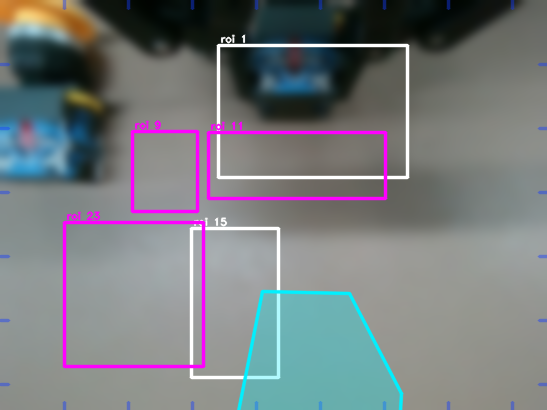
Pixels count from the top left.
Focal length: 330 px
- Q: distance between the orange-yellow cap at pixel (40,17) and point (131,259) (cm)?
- It's about 11.3 cm.
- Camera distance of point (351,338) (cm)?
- 15.0 cm from the camera.
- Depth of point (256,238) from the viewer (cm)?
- It's about 15.6 cm away.
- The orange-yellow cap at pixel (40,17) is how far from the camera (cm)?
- Looks like 14.1 cm.
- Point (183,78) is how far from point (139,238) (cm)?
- Just about 8.1 cm.
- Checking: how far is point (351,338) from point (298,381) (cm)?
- Just about 3.1 cm.
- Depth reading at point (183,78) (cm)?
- Point (183,78) sits about 16.3 cm away.
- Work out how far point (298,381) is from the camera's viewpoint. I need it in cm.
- Around 15.0 cm.
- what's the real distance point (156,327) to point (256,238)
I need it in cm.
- Looks like 6.2 cm.
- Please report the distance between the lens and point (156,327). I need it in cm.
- 15.5 cm or so.
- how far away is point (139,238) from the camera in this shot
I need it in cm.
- Its depth is about 15.8 cm.
